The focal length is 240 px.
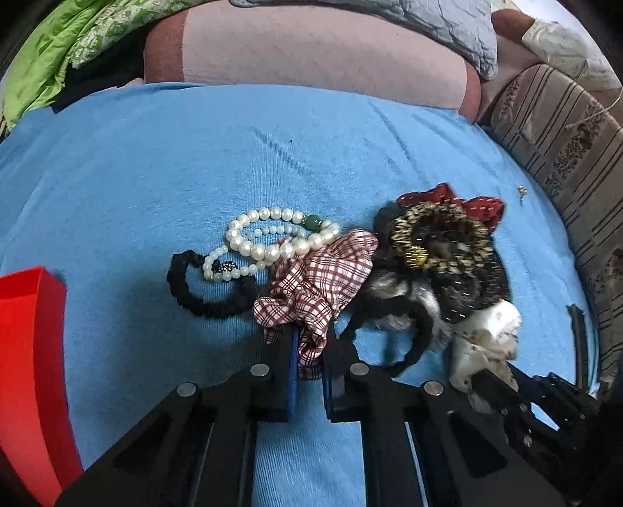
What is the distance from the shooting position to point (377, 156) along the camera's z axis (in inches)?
9.80

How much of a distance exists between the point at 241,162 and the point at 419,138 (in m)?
0.269

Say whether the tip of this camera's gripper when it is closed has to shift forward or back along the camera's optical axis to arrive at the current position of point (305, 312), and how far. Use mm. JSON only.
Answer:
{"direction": "back", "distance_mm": 29}

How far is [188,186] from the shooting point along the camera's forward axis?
7.04 inches

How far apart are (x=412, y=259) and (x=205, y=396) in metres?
0.120

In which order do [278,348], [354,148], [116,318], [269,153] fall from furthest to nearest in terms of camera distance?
1. [354,148]
2. [269,153]
3. [116,318]
4. [278,348]

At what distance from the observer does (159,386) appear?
4.15 inches

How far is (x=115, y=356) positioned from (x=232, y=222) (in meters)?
0.125

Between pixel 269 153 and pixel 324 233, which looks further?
pixel 269 153

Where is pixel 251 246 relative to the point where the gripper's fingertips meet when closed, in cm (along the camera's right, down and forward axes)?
(-3.7, -4.4, 1.9)

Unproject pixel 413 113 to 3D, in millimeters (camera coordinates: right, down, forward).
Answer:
(195, -276, 358)

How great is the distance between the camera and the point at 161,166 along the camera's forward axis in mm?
186

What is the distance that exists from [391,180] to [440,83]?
40.5 cm

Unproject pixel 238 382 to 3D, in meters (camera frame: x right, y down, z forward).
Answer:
(-0.024, 0.041, 0.071)

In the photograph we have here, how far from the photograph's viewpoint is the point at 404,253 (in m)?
0.129

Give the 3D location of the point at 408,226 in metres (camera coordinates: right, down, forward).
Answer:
(0.060, -0.021, 0.138)

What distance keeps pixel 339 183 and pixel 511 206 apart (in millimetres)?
303

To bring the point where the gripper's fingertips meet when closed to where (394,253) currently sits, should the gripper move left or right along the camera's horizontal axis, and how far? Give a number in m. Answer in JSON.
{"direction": "right", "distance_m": 0.049}

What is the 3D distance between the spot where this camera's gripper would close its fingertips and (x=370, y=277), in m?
0.044

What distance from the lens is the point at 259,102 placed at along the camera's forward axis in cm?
27.5

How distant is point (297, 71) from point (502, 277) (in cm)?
44.4

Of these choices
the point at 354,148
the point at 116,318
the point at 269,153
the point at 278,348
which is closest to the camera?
the point at 278,348

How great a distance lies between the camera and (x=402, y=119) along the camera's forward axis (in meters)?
0.330

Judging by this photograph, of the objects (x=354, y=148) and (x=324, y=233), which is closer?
(x=324, y=233)

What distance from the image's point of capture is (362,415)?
0.065m

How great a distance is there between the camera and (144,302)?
0.127 m

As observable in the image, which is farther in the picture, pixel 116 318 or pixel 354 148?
pixel 354 148
